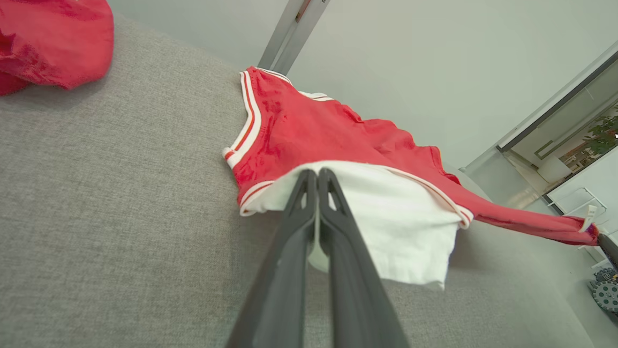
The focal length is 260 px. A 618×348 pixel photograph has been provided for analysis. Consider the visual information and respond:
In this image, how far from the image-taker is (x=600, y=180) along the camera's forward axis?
2910 mm

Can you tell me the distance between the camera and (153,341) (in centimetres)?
12.6

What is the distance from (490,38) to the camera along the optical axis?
2.408 feet

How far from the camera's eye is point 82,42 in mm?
198

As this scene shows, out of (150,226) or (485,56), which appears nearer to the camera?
(150,226)

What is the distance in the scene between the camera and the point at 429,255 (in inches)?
5.58

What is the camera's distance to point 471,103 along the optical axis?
909mm

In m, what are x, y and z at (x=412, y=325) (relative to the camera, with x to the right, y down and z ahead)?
(0.086, 0.124, 0.218)

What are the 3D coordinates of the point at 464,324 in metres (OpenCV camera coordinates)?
(0.150, 0.146, 0.254)

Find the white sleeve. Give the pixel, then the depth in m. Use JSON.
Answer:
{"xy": [389, 220], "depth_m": 0.131}

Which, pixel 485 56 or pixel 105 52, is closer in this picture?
pixel 105 52

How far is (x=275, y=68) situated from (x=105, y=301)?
0.664m

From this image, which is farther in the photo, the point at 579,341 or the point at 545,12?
the point at 545,12

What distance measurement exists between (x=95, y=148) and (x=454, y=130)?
110.1 centimetres

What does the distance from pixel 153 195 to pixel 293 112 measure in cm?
18.2

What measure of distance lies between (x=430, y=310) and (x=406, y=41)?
0.687 metres

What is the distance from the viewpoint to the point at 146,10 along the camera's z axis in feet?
1.793

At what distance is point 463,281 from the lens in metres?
0.296
